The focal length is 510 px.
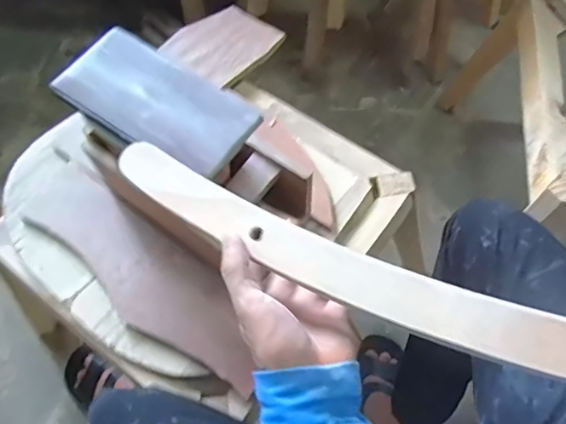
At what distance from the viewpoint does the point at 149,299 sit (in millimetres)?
630

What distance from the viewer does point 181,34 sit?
823 millimetres

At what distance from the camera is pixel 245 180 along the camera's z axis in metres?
0.613

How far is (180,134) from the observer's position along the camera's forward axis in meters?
0.521

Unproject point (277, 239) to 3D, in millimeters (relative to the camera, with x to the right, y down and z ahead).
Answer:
(-4, 21, 384)

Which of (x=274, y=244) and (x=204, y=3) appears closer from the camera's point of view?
(x=274, y=244)

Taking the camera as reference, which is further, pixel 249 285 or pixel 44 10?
pixel 44 10

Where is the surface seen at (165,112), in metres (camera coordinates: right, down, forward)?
(-0.125, -0.106, 0.538)

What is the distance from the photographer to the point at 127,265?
656mm

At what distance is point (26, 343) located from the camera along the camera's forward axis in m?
1.058

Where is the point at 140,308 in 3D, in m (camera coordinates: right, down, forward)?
(-0.177, 0.120, 0.627)

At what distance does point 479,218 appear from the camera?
614mm

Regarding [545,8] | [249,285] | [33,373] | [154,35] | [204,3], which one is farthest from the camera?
[154,35]

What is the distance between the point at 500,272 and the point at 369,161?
248 millimetres

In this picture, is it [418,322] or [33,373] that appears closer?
[418,322]

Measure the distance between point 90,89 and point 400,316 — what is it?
414 mm

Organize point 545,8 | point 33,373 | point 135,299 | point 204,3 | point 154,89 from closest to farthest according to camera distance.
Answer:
point 154,89 < point 135,299 < point 545,8 < point 33,373 < point 204,3

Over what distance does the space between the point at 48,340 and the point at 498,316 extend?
938mm

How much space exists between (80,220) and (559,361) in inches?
23.38

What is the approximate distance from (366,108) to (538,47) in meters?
0.485

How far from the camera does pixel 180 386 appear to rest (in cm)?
60.7

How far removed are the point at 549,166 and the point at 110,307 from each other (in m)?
0.648

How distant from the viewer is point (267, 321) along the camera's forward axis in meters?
0.344
